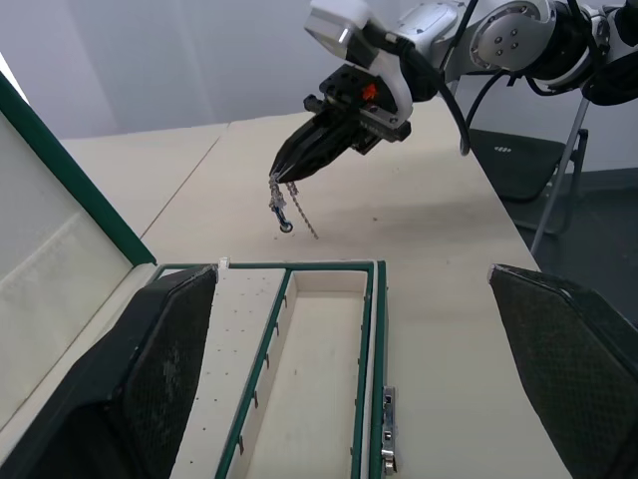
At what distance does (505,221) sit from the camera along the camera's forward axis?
366 millimetres

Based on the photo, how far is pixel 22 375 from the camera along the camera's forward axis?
0.693 feet

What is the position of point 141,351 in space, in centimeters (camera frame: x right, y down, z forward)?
(-2.8, 1.8, 6.2)

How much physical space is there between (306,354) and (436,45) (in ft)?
0.796

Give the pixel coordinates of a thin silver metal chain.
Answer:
(280, 204)

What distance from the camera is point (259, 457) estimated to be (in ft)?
0.590

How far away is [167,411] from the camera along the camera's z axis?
6.9 centimetres

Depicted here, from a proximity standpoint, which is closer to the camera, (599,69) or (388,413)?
(388,413)

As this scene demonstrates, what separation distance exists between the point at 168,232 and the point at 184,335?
384 millimetres

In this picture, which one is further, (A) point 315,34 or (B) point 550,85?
(B) point 550,85

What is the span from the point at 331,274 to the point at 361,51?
0.146 m

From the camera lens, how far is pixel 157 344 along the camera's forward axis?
0.065 metres

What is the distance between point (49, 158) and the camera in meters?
0.253

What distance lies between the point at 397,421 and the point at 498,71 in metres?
0.287

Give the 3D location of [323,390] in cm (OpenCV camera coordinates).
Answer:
(0.2, 7.9, 20.4)

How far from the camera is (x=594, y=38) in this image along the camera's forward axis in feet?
0.967

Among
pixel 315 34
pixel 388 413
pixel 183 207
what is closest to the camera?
pixel 388 413

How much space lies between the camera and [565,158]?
3.570 ft
